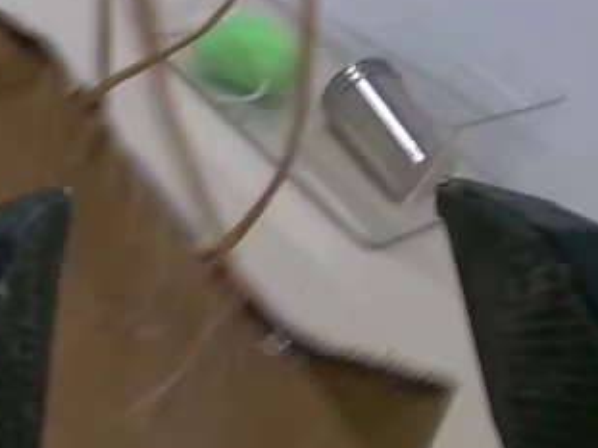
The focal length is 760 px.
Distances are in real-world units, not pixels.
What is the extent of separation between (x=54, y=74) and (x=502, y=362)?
0.148m

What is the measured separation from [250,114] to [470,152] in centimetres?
18.7

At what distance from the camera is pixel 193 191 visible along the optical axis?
428 millimetres

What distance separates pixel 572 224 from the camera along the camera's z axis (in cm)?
8.7

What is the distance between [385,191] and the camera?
0.515 metres

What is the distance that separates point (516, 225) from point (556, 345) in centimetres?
1.4

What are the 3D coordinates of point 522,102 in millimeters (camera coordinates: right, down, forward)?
(160, -90, 577)

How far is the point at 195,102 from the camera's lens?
0.498 metres

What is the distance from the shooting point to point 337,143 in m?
0.533

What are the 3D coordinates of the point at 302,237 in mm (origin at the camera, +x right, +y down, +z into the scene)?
(1, 7, 445)

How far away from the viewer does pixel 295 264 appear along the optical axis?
1.391 ft

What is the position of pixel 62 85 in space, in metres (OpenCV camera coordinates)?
(-0.063, -0.037, 0.194)

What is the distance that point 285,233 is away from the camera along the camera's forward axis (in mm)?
441

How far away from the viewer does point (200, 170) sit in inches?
17.68

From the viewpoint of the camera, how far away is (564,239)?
0.083m

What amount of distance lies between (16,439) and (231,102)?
0.453 metres
